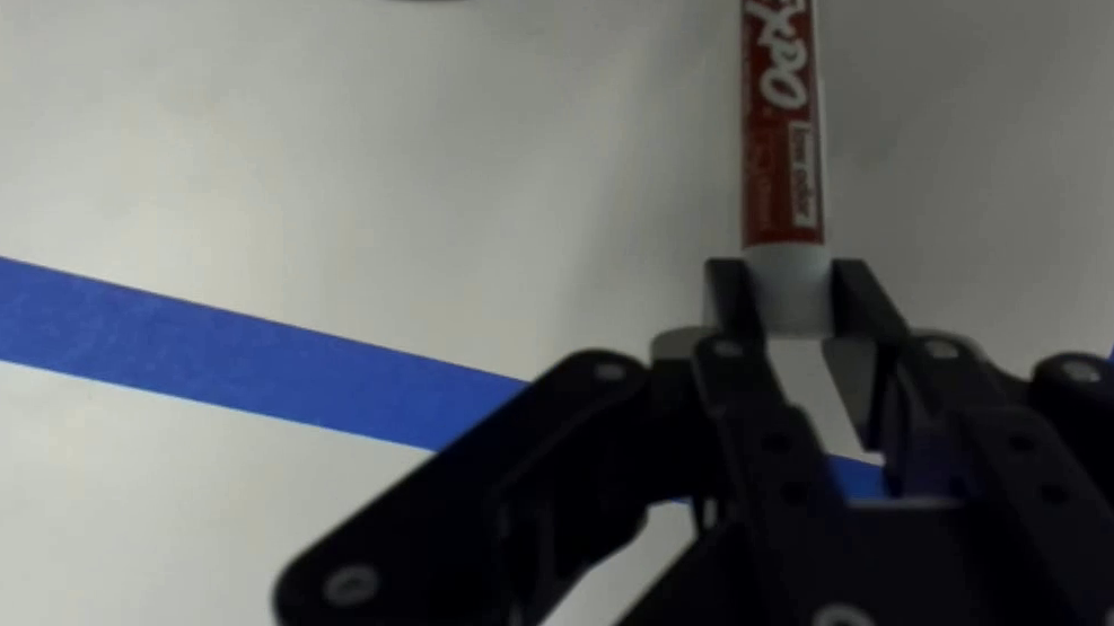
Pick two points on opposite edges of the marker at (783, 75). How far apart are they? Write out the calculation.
True size ~ 1.6 cm
Edges: (742, 77), (818, 75)
Apparent size = sqrt((818 - 742)**2 + (77 - 75)**2) = 76 px
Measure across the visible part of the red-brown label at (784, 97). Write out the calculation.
True size ~ 1.5 cm
Edges: (743, 97), (817, 97)
Apparent size = 817 - 743 = 74 px
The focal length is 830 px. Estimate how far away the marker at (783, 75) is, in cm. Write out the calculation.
Depth = focal length * true size / apparent size = 830 * 1.6 / 76 = 17.5 cm
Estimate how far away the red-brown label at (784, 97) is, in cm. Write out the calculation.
Depth = focal length * true size / apparent size = 830 * 1.5 / 74 = 16.8 cm
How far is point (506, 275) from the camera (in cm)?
20.2
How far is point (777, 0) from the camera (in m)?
0.179
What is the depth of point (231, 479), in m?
0.199
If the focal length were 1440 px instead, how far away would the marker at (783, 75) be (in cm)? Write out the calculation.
Depth = focal length * true size / apparent size = 1440 * 1.6 / 76 = 30.3 cm
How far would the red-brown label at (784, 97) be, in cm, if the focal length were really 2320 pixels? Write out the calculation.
Depth = focal length * true size / apparent size = 2320 * 1.5 / 74 = 47.0 cm
